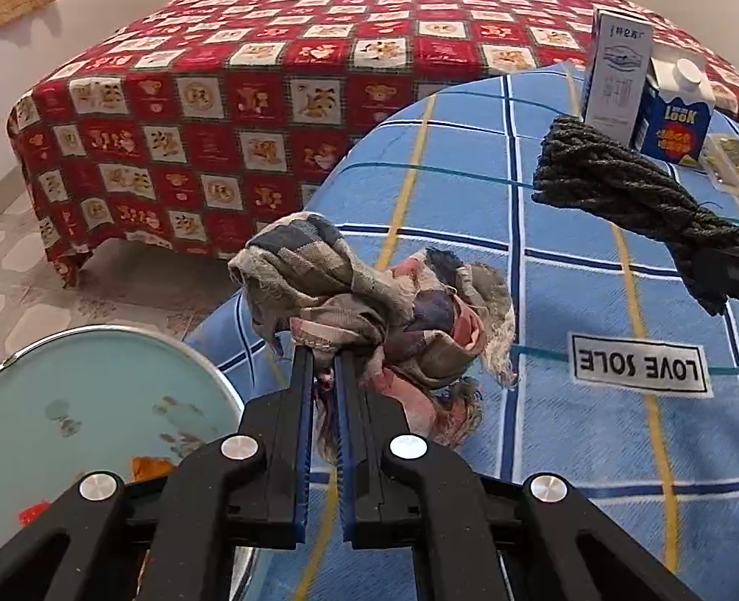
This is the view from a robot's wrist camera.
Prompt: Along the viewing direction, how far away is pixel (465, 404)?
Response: 5.1 inches or so.

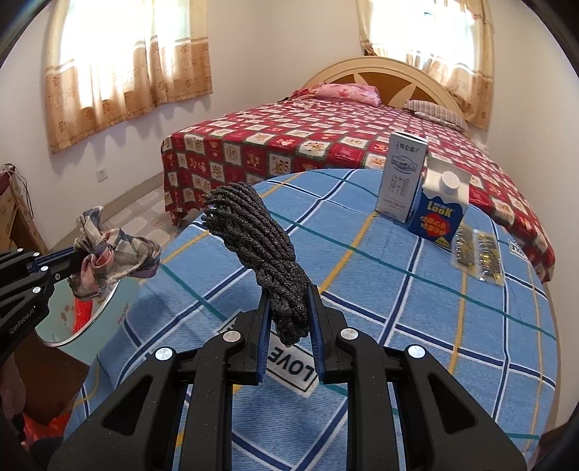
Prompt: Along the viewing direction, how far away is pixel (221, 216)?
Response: 5.7 inches or so.

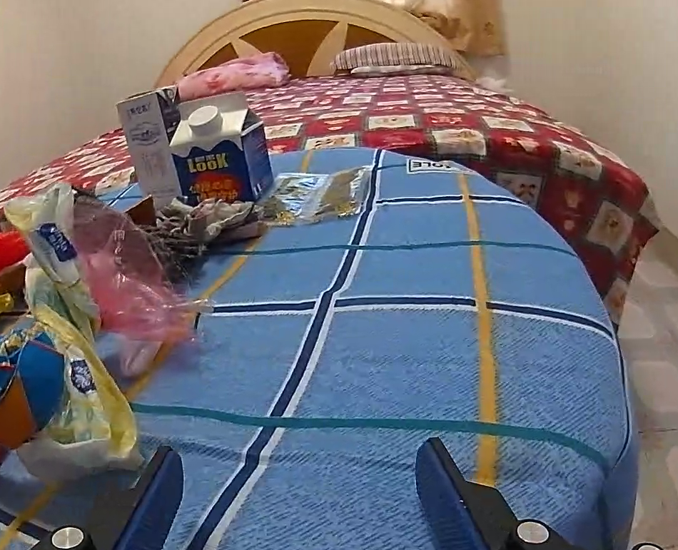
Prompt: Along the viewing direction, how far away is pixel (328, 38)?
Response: 89.8 inches or so.

